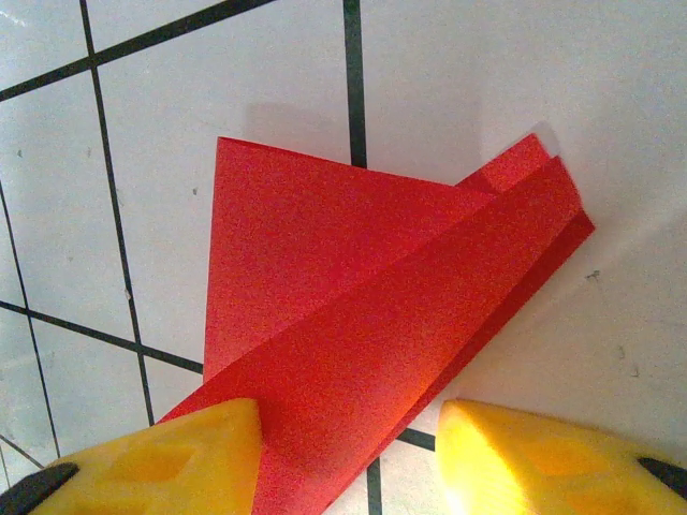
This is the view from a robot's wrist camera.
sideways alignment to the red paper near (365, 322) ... right: 0.2 cm
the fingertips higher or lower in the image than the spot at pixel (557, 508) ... higher
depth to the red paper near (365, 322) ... 8.2 cm
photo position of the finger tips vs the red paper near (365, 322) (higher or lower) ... lower
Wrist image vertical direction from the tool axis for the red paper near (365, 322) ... up
